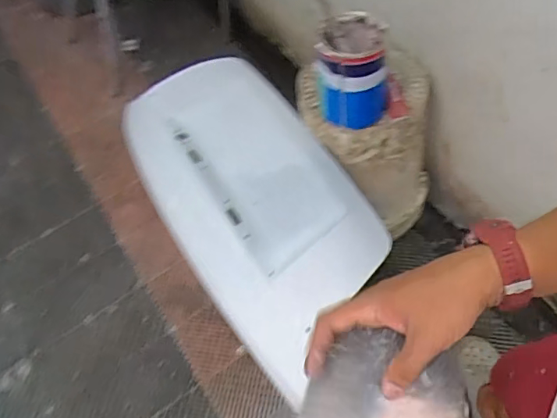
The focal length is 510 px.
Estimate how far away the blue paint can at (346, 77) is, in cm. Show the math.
Edges: (346, 12), (359, 129)
True span ≈ 27.1 cm
Apparent span = √((359 − 346)² + (129 − 12)²) = 118 px
Distance from the camera = focal length × true span ÷ apparent span = 510 × 27.1 ÷ 118 = 117.1 cm
